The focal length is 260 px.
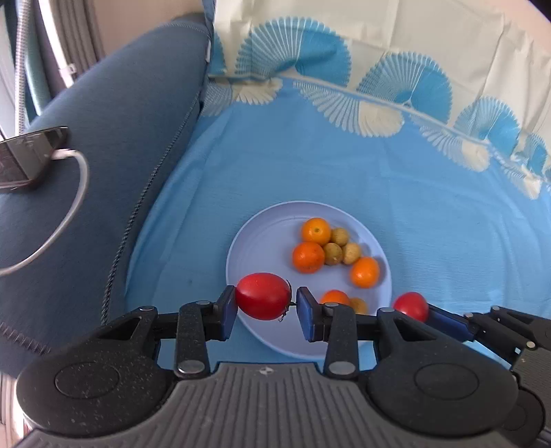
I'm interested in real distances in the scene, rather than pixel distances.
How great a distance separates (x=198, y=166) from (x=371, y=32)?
468 millimetres

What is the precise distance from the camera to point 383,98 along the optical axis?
517mm

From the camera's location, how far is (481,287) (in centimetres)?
30.5

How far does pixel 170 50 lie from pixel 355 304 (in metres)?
0.49

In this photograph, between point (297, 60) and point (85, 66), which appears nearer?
point (297, 60)

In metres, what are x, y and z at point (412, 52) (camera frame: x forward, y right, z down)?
(0.411, 0.329, -0.409)

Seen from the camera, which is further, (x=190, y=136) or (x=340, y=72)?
(x=340, y=72)

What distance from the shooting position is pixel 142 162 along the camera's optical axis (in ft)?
0.95

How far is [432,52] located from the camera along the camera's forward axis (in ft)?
1.30

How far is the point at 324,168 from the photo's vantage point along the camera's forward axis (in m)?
0.40

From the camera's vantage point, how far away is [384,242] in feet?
1.12

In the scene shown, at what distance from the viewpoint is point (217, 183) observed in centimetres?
36.5

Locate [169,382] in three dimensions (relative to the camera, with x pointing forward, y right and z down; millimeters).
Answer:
(54, -25, 39)

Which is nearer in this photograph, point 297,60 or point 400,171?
point 400,171

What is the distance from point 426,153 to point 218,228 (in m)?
0.46

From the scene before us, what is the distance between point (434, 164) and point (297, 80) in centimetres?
34.6

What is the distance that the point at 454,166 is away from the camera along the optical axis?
0.45m
